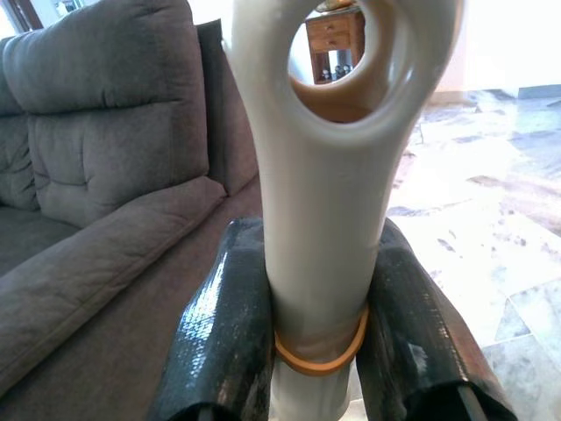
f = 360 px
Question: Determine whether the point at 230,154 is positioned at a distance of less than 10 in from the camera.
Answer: no

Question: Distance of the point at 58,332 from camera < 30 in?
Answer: yes

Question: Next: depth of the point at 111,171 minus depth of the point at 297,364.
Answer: About 30.4 in further away.

